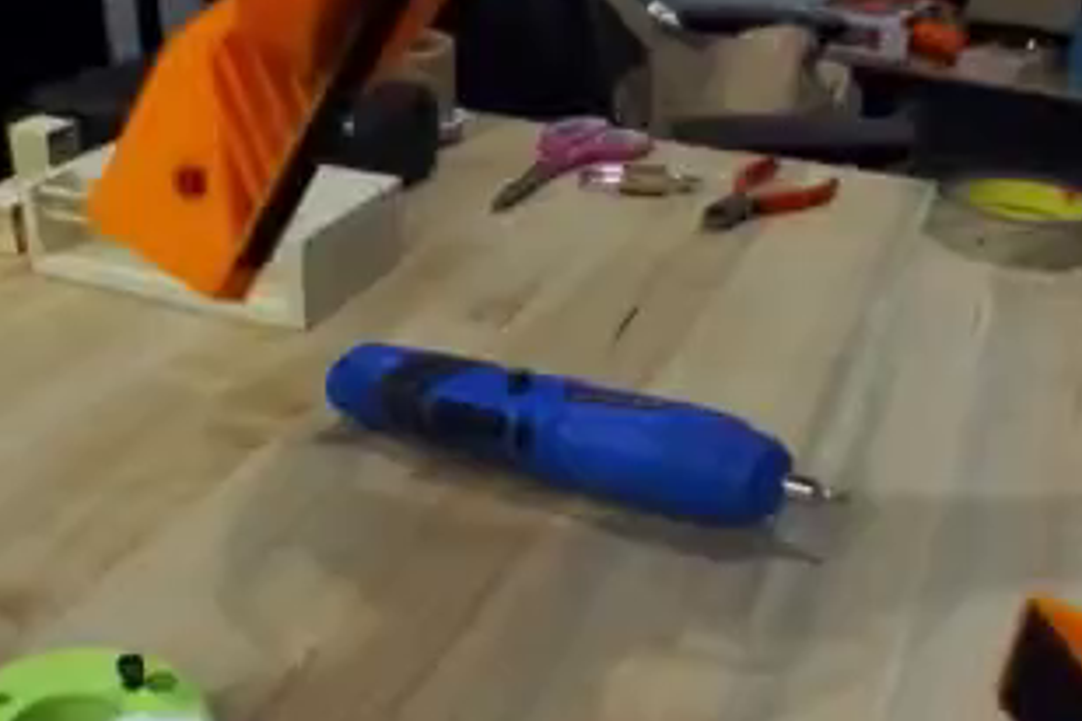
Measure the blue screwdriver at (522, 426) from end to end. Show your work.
Actual size ~ 22.7 cm
Edge pixels: (326, 384), (836, 493)
Size in pixels = sqrt((836 - 326)**2 + (493 - 384)**2) = 522 px
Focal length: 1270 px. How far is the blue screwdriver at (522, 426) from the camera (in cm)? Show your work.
Depth = focal length * actual size / size in pixels = 1270 * 22.7 / 522 = 55.2 cm
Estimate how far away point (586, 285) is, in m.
0.738
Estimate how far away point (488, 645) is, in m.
0.458
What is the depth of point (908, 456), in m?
0.581
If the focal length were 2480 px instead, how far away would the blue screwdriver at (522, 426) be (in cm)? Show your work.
Depth = focal length * actual size / size in pixels = 2480 * 22.7 / 522 = 107.8 cm
